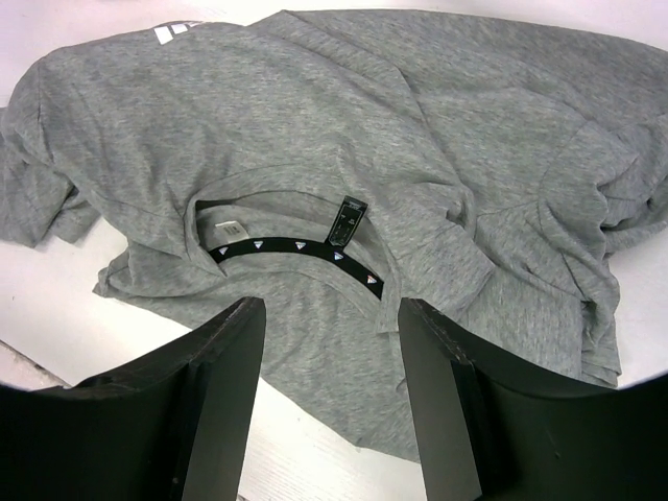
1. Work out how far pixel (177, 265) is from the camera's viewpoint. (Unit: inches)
13.0 inches.
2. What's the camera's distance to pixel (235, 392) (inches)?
4.3 inches.
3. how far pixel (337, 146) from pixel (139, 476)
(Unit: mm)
264 millimeters.
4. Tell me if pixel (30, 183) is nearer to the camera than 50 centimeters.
Yes.
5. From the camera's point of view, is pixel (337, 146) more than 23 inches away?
No.
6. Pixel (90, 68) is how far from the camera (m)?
0.299 meters.
